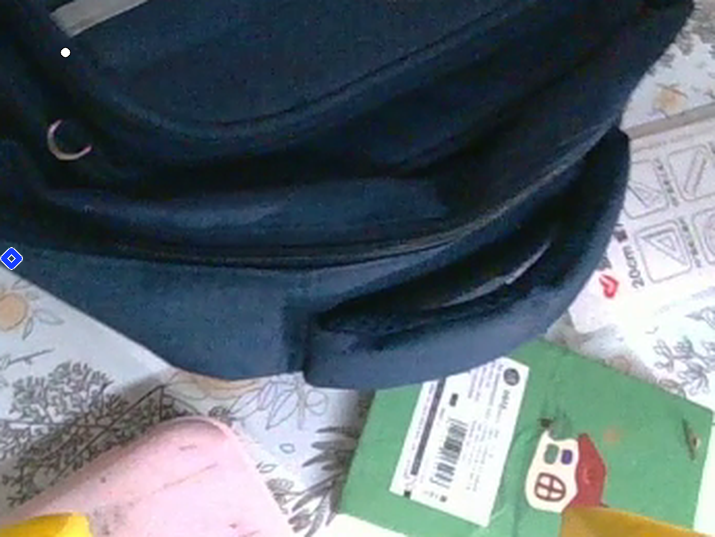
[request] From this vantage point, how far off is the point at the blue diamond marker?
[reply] 0.238 m
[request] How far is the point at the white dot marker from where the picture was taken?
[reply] 0.226 m
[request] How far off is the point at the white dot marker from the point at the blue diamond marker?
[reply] 0.063 m
